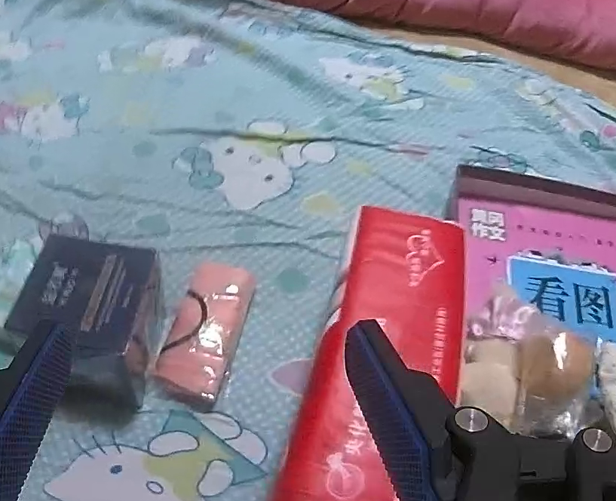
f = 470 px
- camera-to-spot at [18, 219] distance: 0.322 meters
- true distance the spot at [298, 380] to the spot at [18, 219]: 0.252 meters
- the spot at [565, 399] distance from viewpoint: 0.224 meters
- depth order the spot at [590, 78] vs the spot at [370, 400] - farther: the spot at [590, 78]
